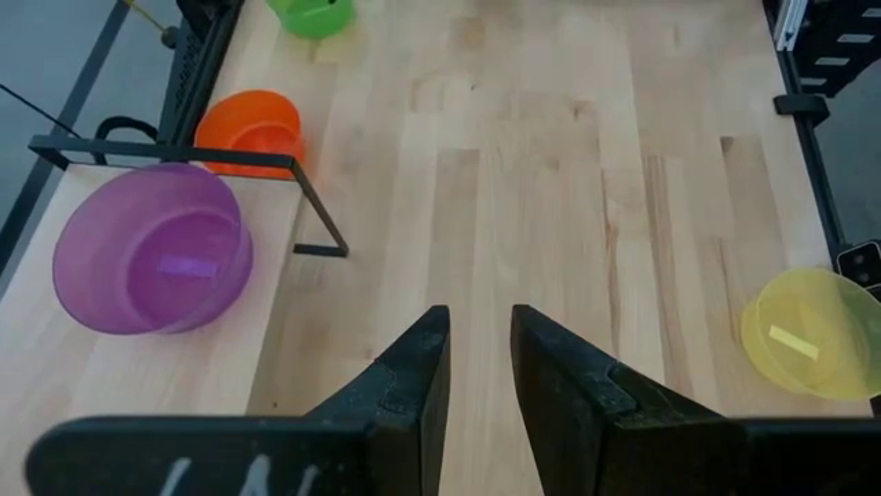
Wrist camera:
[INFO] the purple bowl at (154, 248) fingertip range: 12 in
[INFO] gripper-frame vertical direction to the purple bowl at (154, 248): down
